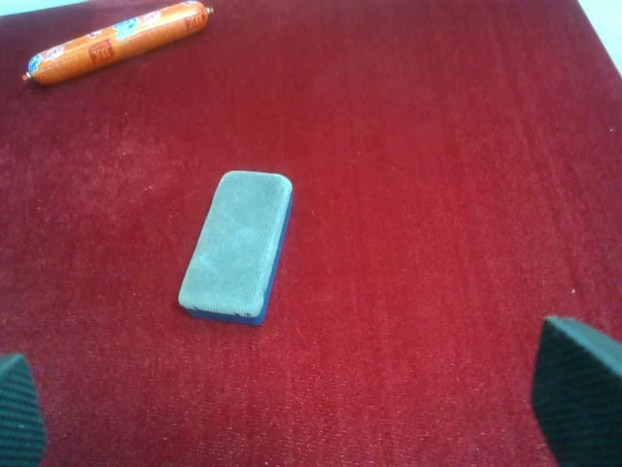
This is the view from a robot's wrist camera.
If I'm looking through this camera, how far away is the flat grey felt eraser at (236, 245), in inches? 15.8 in
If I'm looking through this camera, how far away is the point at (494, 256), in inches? 16.2 in
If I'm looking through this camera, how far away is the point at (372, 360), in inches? 14.8 in
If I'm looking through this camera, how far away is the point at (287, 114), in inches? 19.7 in
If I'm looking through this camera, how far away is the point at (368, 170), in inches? 18.2 in
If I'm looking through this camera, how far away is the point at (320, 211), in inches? 17.4 in
